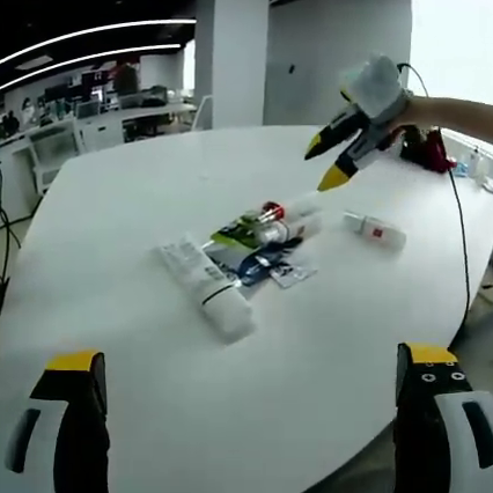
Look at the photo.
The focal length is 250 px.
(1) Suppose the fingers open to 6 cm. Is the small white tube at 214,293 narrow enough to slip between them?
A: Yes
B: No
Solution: A
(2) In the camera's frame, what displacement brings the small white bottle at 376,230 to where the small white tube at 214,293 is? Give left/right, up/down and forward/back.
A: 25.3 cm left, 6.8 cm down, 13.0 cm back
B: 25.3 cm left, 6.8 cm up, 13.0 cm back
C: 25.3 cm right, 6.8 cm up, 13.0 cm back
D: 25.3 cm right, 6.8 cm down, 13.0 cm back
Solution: A
